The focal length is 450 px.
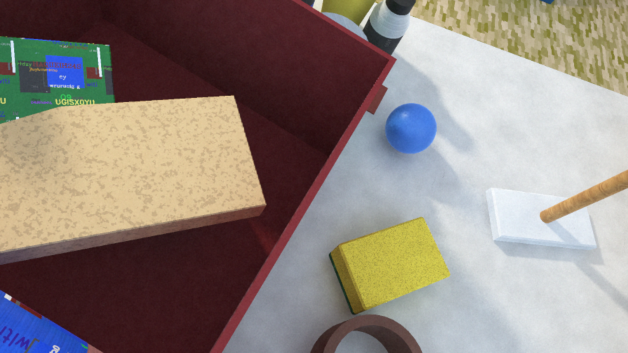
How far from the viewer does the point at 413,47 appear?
1.952ft

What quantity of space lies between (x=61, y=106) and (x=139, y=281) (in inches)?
6.57

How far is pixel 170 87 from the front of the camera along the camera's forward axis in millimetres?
475

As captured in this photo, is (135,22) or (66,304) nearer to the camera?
(66,304)

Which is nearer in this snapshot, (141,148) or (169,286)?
(141,148)

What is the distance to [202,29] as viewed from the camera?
42.1 cm

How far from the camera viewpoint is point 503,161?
0.55 m

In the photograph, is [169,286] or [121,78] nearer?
[169,286]

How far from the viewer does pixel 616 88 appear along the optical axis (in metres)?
1.89

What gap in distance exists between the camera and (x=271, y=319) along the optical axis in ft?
1.33

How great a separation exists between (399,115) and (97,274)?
13.03 inches

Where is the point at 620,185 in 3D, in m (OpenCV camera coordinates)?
(0.287, 0.008, 0.418)

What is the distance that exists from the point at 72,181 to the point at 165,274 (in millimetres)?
146

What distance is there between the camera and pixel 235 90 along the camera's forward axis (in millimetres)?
475

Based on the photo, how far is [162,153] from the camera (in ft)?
1.01

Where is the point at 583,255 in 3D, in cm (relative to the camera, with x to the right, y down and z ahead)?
(31.6, 9.3, 52.4)

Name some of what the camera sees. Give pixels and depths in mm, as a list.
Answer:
- ball [411, 128]: 473 mm
- sponge [387, 264]: 418 mm
- bottle [388, 24]: 492 mm

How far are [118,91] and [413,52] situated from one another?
366 millimetres
